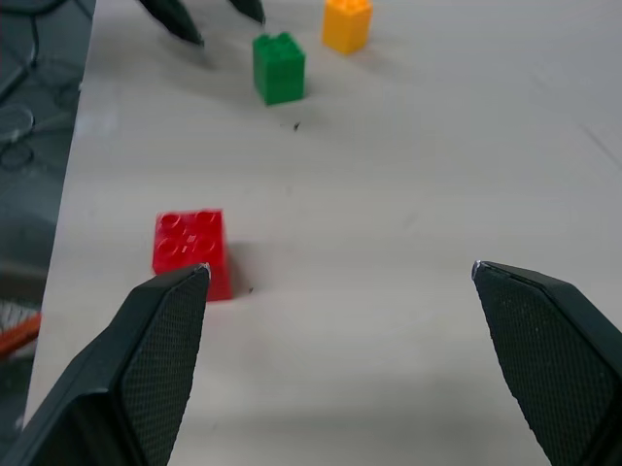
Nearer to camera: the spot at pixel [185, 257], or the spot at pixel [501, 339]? spot at pixel [501, 339]
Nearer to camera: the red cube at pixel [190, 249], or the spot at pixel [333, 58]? red cube at pixel [190, 249]
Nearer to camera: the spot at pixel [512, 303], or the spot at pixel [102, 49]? spot at pixel [512, 303]
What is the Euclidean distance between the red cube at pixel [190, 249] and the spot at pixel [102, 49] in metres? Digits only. 0.248
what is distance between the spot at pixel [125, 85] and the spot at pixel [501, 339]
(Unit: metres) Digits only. 0.303
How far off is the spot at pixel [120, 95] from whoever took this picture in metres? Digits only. 0.282
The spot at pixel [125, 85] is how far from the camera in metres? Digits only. 0.289
